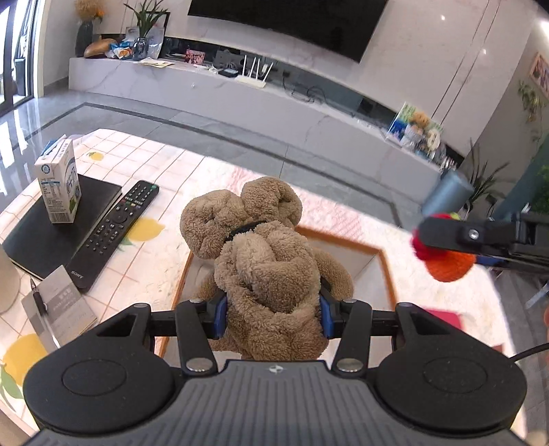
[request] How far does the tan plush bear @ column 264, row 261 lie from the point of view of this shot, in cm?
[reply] 11.8 cm
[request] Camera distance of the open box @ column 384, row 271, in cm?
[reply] 26.3 cm
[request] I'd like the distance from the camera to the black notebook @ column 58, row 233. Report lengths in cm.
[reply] 26.2 cm
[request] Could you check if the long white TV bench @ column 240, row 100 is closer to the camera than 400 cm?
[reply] Yes
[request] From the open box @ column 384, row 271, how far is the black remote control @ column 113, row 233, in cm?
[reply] 34.5 cm
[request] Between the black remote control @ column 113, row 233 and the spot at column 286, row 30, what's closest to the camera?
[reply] The black remote control @ column 113, row 233
